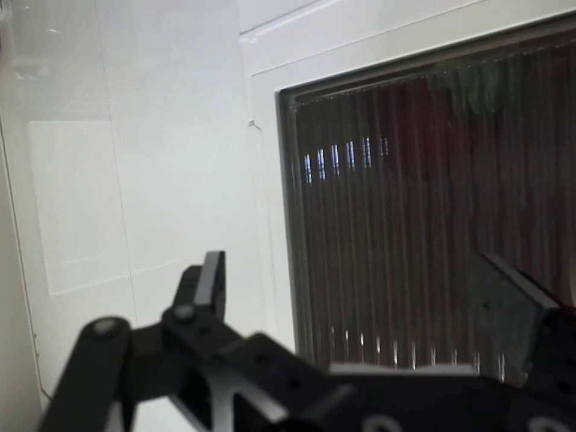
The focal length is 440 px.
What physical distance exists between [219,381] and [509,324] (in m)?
0.095

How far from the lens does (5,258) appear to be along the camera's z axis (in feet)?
5.847

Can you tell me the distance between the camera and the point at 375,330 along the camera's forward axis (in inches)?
10.84

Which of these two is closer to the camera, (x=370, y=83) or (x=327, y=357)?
(x=370, y=83)

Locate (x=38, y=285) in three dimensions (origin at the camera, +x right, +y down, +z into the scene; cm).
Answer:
(-95.6, 26.6, 163.3)

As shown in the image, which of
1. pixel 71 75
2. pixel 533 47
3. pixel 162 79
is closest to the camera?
pixel 533 47

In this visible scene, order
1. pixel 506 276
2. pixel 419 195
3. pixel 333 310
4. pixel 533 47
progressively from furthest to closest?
pixel 333 310, pixel 419 195, pixel 533 47, pixel 506 276

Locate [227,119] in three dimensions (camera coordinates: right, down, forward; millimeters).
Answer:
(-101, -159, 724)

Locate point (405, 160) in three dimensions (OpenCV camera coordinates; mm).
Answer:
(63, -30, 241)

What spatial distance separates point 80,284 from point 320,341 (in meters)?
1.197

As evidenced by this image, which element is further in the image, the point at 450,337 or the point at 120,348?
the point at 450,337

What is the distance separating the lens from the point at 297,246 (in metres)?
0.307

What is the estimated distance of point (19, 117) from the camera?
152.3 cm

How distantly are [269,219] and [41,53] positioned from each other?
1.303m

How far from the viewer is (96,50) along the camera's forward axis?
1032 millimetres

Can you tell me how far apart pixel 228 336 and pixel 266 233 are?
219mm

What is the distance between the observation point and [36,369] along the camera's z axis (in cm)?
188.9

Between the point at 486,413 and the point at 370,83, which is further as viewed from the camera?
the point at 370,83

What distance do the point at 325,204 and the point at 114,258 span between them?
0.947m

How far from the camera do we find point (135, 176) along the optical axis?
0.970 meters

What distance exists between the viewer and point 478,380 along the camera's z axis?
0.320 feet

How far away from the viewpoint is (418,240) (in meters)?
0.244

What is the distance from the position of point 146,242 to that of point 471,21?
0.873 meters
